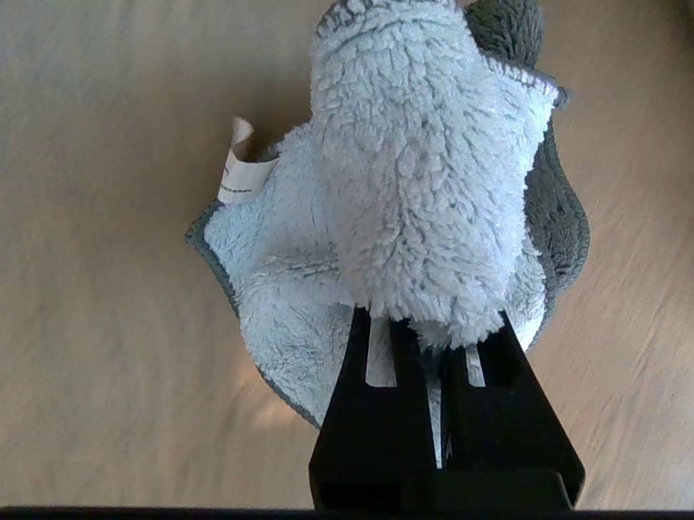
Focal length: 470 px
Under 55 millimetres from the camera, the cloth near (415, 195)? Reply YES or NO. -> NO
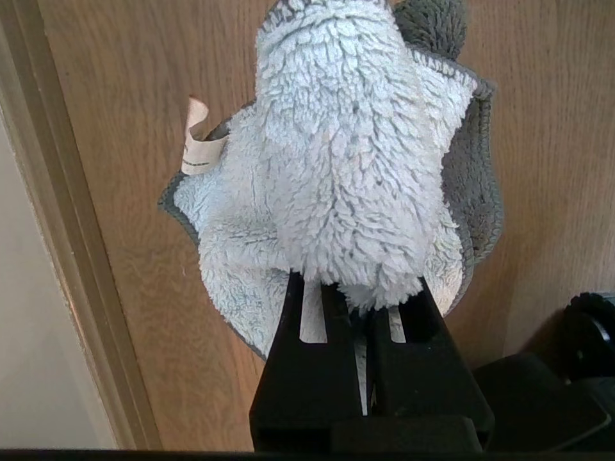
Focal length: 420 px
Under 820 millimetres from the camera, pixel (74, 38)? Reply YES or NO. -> YES
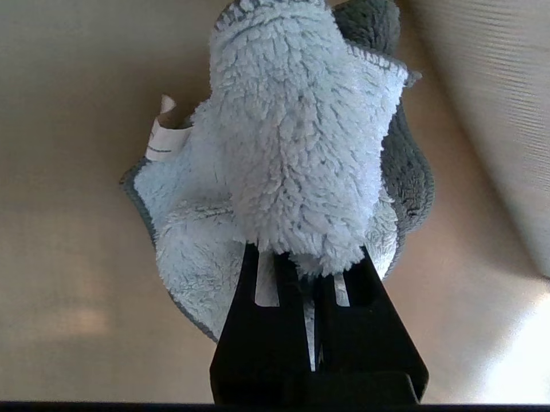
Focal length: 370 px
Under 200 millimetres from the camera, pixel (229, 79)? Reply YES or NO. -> YES
